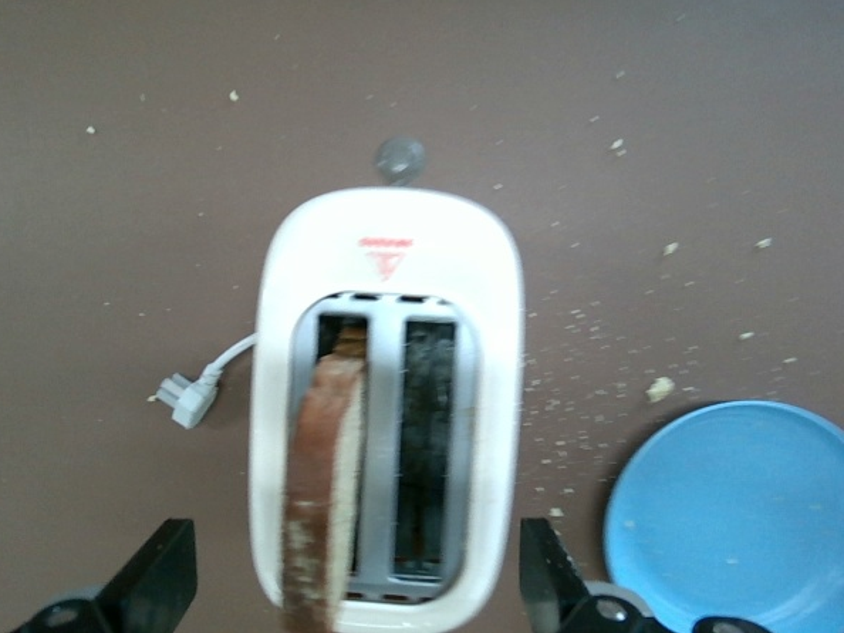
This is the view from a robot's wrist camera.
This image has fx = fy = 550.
Q1. How far apart are the fingertips and the blue plate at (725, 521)? Roughly is fine.
A1. About 37 cm

